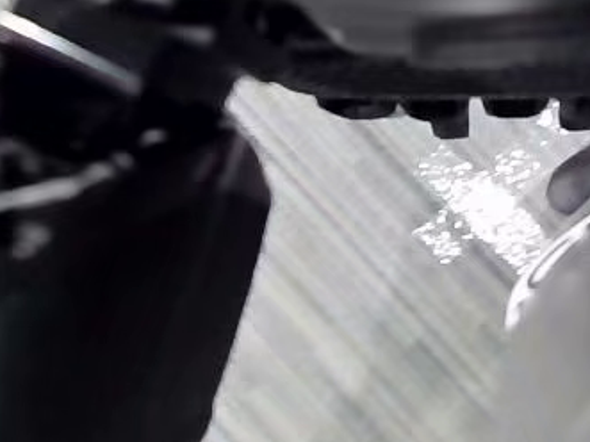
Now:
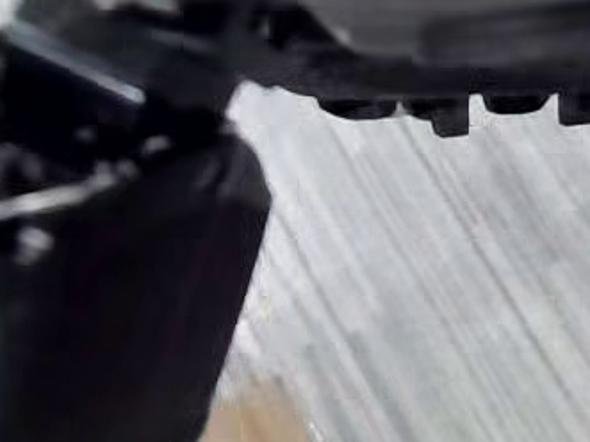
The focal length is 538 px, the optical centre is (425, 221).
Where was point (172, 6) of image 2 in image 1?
on the gripper
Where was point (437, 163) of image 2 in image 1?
hidden
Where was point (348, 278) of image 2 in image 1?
out of view
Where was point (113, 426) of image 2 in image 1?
on the gripper
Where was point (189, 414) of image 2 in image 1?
on the gripper
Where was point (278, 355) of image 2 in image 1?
out of view
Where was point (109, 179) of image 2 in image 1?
on the gripper
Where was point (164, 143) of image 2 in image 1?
on the gripper
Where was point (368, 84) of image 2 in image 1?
on the gripper
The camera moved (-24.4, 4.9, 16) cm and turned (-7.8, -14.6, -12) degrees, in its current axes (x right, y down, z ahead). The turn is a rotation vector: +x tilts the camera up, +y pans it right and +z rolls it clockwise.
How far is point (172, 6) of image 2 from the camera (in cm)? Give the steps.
In image 1: it moves with the camera, so can't triangulate
Depth by eye ≈ 5.2 cm
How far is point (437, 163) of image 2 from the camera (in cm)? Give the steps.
In image 1: hidden, so can't triangulate
Depth by eye ≈ 72.8 cm
